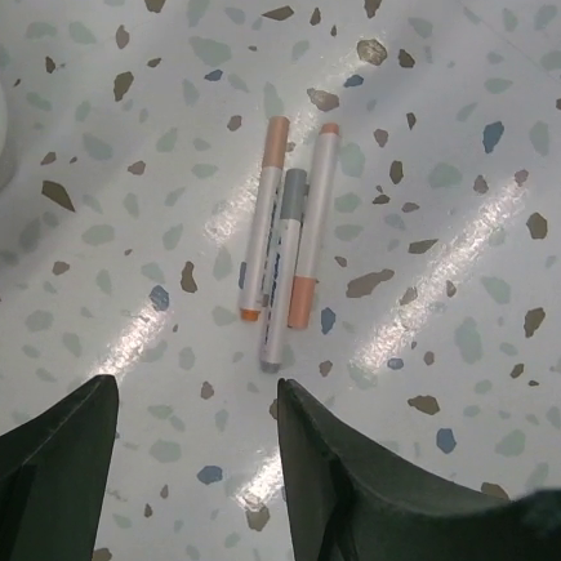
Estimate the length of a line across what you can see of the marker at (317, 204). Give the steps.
True size ≈ 12.3 cm
Edge pixels: (299, 327), (330, 123)
Apparent size = sqrt((330 - 299)^2 + (327 - 123)^2) = 206 px
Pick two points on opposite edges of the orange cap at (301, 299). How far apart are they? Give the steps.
True size ≈ 3.2 cm
Edge pixels: (297, 329), (305, 277)
Apparent size = sqrt((305 - 297)^2 + (329 - 277)^2) = 53 px
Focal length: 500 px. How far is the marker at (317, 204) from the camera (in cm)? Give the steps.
Depth = focal length * true size / apparent size = 500 * 12.3 / 206 = 29.9 cm
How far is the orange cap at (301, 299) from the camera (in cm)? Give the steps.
Depth = focal length * true size / apparent size = 500 * 3.2 / 53 = 30.2 cm
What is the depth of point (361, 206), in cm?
30.6
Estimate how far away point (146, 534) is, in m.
0.32
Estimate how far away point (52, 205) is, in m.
0.32
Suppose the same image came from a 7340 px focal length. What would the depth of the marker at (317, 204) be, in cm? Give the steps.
Depth = focal length * true size / apparent size = 7340 * 12.3 / 206 = 438.3 cm
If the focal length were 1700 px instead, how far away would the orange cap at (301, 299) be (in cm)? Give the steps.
Depth = focal length * true size / apparent size = 1700 * 3.2 / 53 = 102.6 cm
